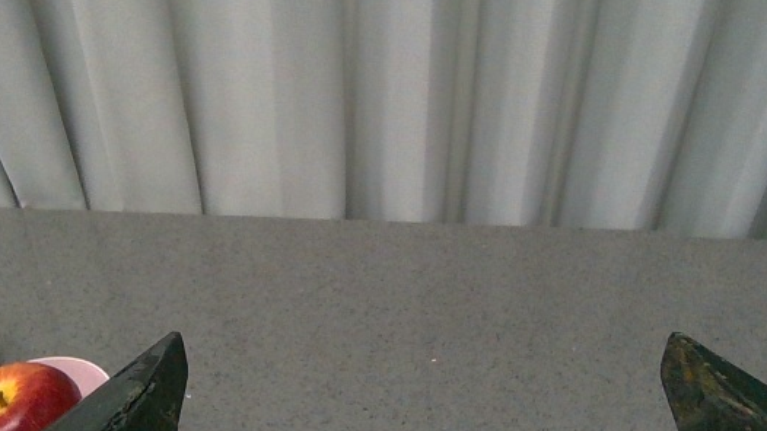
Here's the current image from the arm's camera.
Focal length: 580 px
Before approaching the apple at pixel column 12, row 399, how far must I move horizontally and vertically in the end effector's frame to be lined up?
8.9 inches left, 8.1 inches down.

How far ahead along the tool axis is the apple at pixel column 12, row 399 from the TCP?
~6.9 inches.

